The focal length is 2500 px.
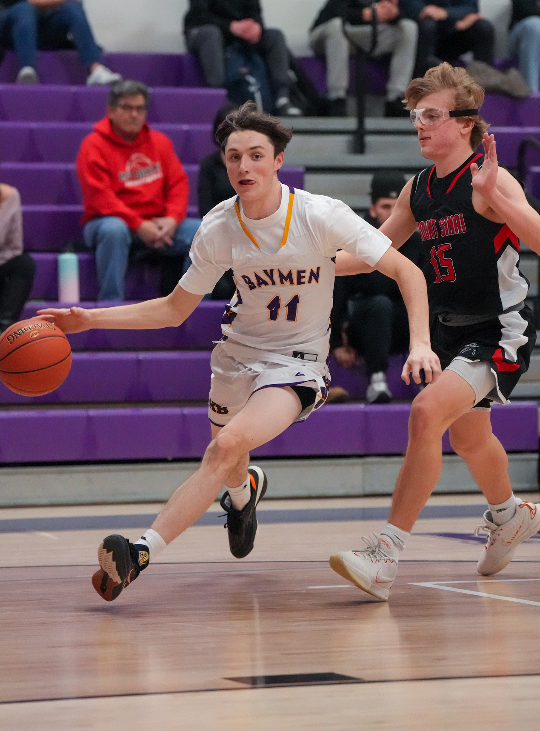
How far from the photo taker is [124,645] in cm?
629

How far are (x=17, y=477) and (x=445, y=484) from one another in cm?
247

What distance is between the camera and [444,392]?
7.60 meters

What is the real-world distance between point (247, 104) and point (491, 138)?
75 cm

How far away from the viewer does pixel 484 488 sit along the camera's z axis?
27.9 ft

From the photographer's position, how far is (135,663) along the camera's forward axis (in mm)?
5882

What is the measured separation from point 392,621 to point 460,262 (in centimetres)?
152

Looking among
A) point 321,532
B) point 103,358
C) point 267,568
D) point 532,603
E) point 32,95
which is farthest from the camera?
point 32,95

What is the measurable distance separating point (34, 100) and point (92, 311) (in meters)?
9.54

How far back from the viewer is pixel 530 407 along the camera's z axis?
14.4 m

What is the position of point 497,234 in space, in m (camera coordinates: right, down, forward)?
(0.72, -0.42, 7.92)

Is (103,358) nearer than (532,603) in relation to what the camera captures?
No

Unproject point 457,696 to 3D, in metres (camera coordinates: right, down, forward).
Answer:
(0.39, 0.69, 5.18)

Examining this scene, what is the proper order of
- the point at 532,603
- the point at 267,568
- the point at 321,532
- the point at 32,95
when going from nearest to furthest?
the point at 532,603, the point at 267,568, the point at 321,532, the point at 32,95

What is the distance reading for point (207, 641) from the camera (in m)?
6.37

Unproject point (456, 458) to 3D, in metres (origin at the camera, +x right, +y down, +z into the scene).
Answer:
(1.04, 0.51, 13.87)

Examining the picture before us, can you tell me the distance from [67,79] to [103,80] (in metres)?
0.77

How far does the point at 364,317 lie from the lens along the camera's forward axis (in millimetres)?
14244

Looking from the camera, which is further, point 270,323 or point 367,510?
point 367,510

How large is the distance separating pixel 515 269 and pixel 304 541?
2501mm

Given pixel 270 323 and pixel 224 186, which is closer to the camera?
pixel 270 323

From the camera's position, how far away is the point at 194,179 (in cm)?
1687

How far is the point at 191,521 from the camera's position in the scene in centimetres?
732
